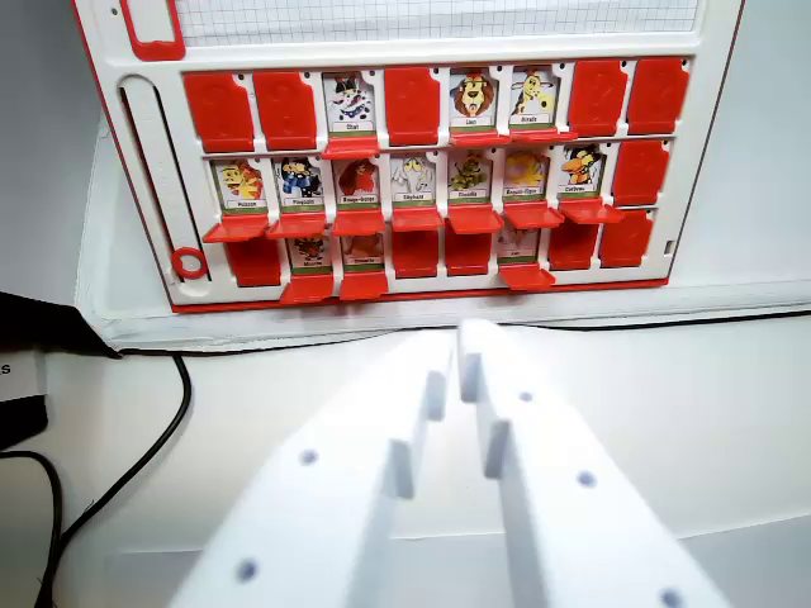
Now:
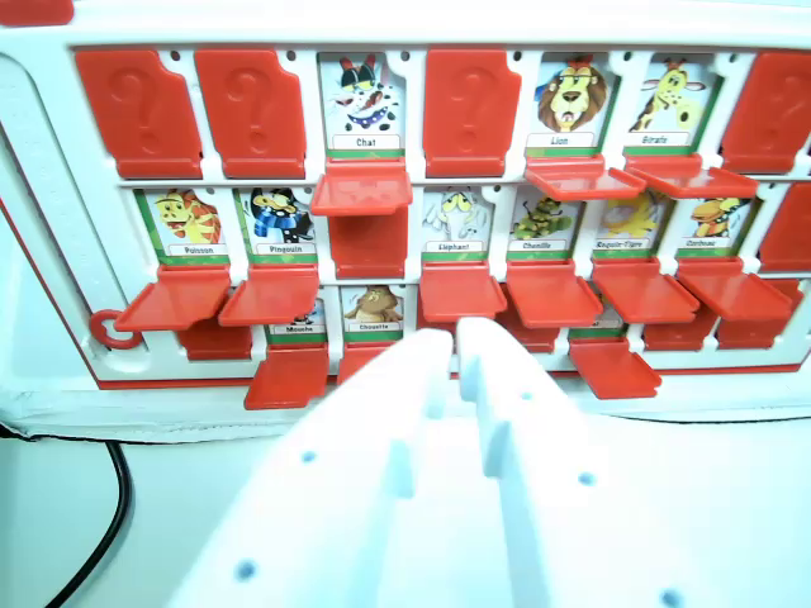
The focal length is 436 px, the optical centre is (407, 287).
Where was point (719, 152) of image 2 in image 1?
[567, 124]
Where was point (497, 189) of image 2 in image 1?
[435, 153]
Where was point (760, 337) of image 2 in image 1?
[631, 256]
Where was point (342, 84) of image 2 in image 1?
[337, 91]
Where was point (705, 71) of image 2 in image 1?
[550, 75]
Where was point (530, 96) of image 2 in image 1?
[446, 94]
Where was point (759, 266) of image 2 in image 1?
[613, 200]
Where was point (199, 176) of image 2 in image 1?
[252, 149]
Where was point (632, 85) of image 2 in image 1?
[506, 86]
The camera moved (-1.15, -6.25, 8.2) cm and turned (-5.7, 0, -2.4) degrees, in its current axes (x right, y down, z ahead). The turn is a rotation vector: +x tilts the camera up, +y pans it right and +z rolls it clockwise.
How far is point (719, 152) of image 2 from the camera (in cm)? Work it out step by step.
Same point in image 1: (567, 124)
Lens distortion: small
With the camera's turn undone = (567, 124) rotated by (5.7, 0, 2.4) degrees = (582, 80)
Parallax in x = 582 - 719 = -137 px
Pixels from centre = 582 - 407 = 175 px
Depth = (focal length · move right - pixels from centre · move ahead) / parallax = (436 · (-1.15) - 175 · 8.2) / (-137) = (-501.4 - 1435) / (-137) = -1936.4 / (-137) = 14.1 cm
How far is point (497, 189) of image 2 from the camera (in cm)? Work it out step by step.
Same point in image 1: (435, 153)
Lens distortion: small
With the camera's turn undone = (435, 153) rotated by (5.7, 0, 2.4) degrees = (443, 105)
Parallax in y = 105 - 189 = -84 px
Pixels from centre = 105 - 287 = -182 px
Depth = (focal length · move down - pixels from centre · move ahead) / parallax = (436 · (-6.25) - (-182) · 8.2) / (-84) = (-2725 - (-1492.4)) / (-84) = -1232.6 / (-84) = 14.7 cm
